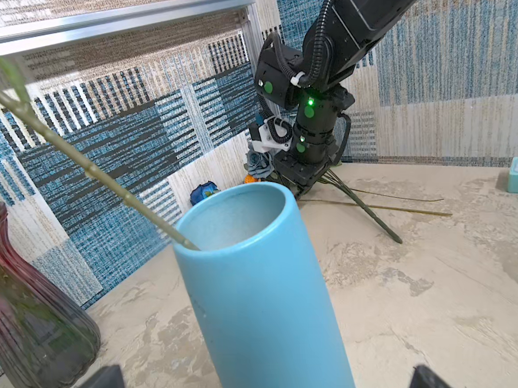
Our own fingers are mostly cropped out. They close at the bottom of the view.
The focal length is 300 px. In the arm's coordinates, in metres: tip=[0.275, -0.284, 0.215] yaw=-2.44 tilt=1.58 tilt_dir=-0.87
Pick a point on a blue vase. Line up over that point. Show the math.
Blue vase: pixel (269, 323)
Where the gripper would land: below the picture
Error right in the picture ≈ -0.002 m
Error up in the picture ≈ 0.047 m
Picture right, in the arm's axes = (cos(yaw), sin(yaw)) = (cos(-2.44), sin(-2.44)) = (-0.764, -0.645)
Picture up, in the arm's axes = (-sin(yaw), cos(yaw)) = (0.645, -0.764)
Move = error right × picture right + error up × picture up = -0.002 × (-0.764, -0.645) + 0.047 × (0.645, -0.764) = (0.032, -0.035) m
Target = tip + move = (0.275, -0.284) + (0.032, -0.035) = (0.307, -0.319) m
Distance to move = √(0.032² + (-0.035)²) = 0.047 m
Already lined up (within 0.02 m)? 0.047 ≥ 0.02, so no
